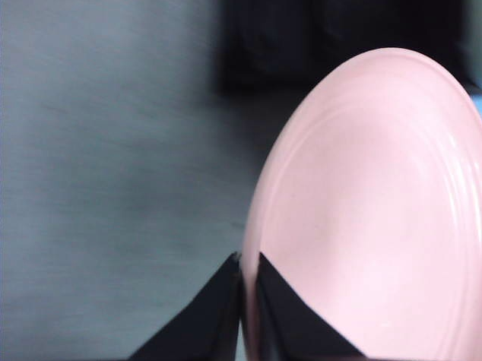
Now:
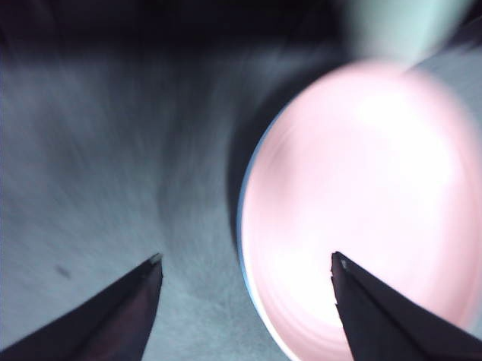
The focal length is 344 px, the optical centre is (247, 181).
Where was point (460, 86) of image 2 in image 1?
out of view
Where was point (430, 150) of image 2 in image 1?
out of view
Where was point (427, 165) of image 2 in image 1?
out of view
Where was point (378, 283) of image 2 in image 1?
on the gripper
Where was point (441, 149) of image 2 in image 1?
out of view
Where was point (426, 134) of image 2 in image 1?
out of view
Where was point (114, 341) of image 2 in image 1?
on the gripper
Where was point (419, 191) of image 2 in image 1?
out of view
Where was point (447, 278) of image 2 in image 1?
out of view
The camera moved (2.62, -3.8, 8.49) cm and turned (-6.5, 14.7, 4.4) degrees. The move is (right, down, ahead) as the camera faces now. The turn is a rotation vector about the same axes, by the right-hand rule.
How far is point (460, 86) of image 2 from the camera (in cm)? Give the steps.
Same point in image 1: out of view, so can't triangulate
Depth ≈ 28.9 cm
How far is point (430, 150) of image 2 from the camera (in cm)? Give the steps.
Same point in image 1: out of view, so can't triangulate
Depth ≈ 26.7 cm
